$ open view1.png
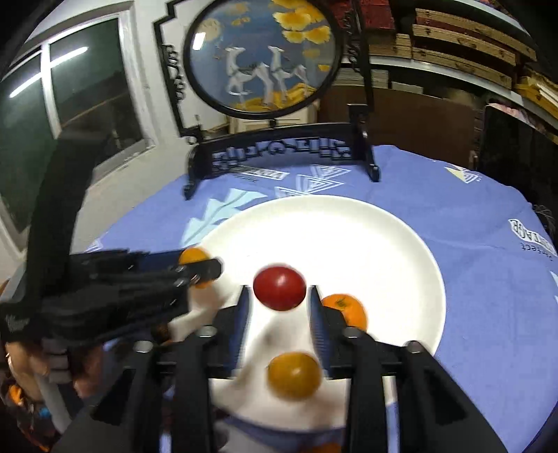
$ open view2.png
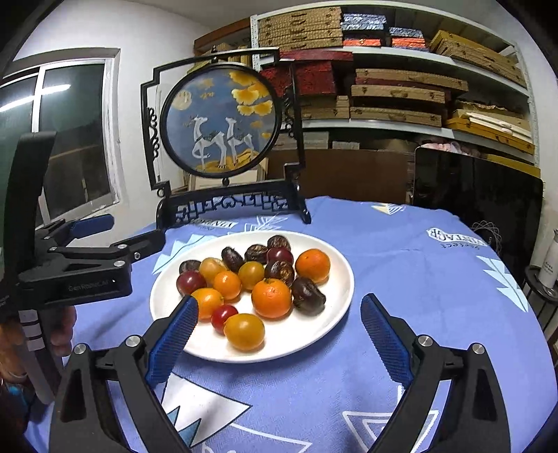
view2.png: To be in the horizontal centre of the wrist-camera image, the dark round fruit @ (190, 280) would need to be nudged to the right.
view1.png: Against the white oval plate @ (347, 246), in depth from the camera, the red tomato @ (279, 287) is closer.
